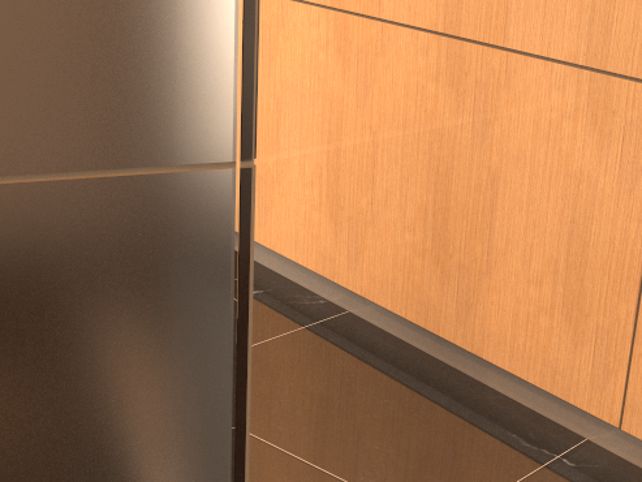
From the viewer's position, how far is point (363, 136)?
1.41 m

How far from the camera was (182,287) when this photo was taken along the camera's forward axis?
1.69m

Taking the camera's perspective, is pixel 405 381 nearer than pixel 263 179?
Yes

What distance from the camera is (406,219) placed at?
4.47 ft

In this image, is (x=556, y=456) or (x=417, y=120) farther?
(x=417, y=120)

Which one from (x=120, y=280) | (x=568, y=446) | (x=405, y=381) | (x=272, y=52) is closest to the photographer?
(x=568, y=446)

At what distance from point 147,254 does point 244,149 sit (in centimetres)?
20

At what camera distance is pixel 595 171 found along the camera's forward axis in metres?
1.11

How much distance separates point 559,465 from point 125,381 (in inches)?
28.5

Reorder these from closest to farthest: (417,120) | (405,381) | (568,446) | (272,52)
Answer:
(568,446)
(417,120)
(405,381)
(272,52)

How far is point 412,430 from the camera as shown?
141 centimetres

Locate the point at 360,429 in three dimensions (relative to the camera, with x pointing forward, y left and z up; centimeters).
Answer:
(151, -5, -25)

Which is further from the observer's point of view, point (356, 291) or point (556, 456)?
point (356, 291)

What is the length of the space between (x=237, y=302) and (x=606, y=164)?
2.46ft

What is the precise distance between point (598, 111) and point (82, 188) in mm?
761

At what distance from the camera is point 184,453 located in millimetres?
1774

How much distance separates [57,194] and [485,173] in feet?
2.04

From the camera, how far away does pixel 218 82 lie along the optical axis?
5.31 ft

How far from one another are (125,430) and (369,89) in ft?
2.19

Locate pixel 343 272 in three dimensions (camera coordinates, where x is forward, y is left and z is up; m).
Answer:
(1.48, -0.03, -0.04)

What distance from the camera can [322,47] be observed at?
145 centimetres

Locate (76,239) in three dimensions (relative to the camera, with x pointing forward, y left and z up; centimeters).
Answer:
(160, 33, 0)

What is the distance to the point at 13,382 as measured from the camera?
5.33ft
